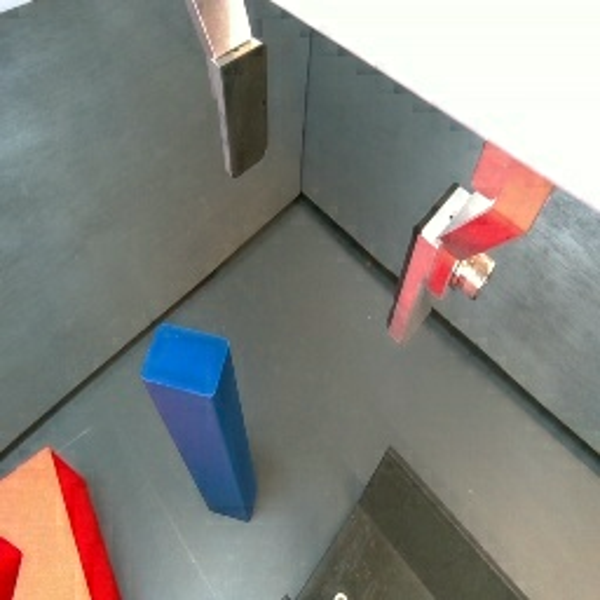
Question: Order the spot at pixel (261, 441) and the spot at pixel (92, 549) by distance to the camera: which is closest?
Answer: The spot at pixel (92, 549)

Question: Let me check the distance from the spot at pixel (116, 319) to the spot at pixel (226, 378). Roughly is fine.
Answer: Roughly 21 cm

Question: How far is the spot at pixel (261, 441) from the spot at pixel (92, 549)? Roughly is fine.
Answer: Roughly 12 cm

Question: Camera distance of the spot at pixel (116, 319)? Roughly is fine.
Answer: Roughly 32 cm

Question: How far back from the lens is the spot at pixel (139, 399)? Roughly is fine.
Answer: Roughly 31 cm

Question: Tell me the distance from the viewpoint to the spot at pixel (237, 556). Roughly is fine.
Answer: Roughly 25 cm

